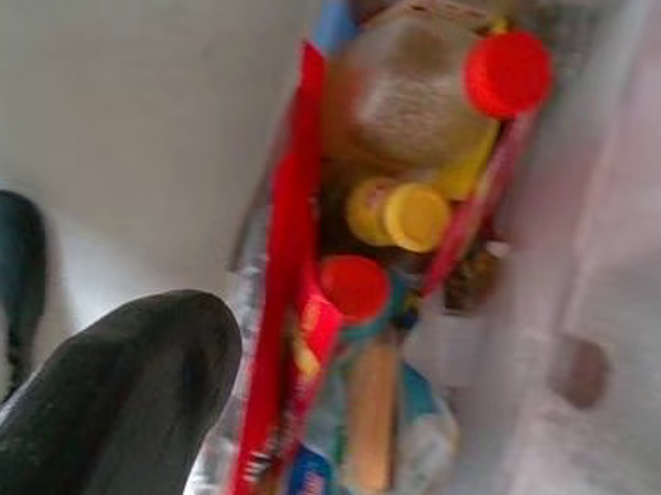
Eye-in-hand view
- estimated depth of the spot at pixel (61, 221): 58.3 centimetres
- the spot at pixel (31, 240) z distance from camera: 57.7 centimetres
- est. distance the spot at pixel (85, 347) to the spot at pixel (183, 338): 1.3 centimetres
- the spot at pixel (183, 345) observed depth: 8.3 centimetres
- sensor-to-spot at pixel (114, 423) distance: 6.5 centimetres
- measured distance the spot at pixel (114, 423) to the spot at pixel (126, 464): 0.5 centimetres
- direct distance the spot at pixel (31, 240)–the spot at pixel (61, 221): 2.7 centimetres
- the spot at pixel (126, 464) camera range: 6.7 centimetres
